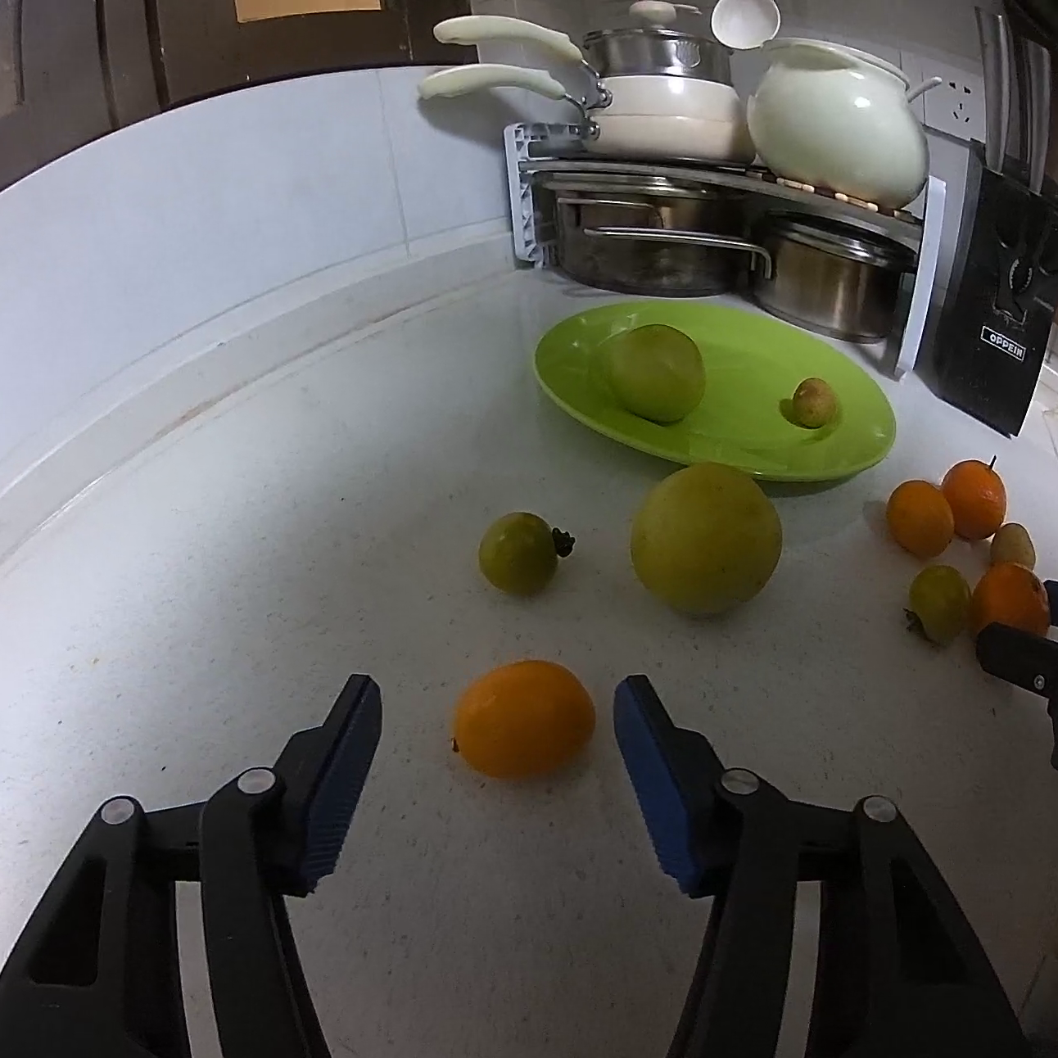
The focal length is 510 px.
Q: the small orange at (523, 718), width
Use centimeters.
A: Looks like 3.9 cm.
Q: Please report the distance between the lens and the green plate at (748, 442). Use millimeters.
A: That's 229 mm.
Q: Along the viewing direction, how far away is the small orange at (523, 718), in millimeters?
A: Depth: 123 mm.
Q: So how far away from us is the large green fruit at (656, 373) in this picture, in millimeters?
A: Estimated at 217 mm.
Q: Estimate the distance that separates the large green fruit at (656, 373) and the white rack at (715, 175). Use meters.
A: I get 0.242 m.
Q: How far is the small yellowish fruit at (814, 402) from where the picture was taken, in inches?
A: The depth is 8.7 in.
